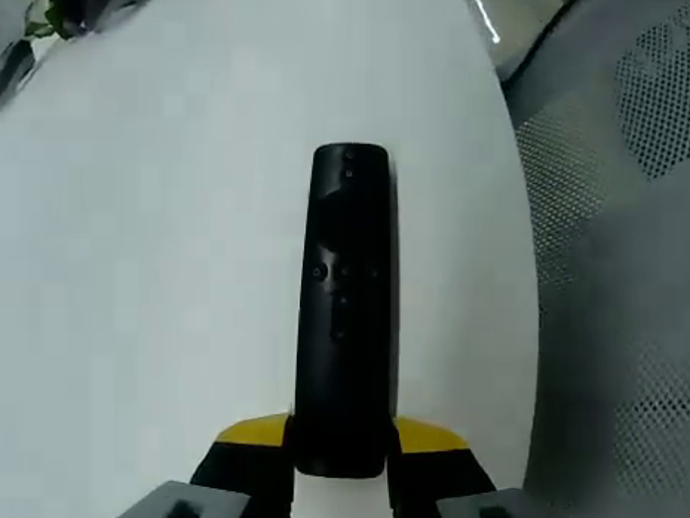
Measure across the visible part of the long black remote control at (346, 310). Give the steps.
True size ≈ 3.5 cm
Opposite edges: (301, 310), (393, 311)
Size in pixels = √((393 − 301)² + (311 − 310)²) = 92 px
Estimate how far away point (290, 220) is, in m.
0.15
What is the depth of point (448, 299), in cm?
13.9
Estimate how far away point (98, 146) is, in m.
0.18
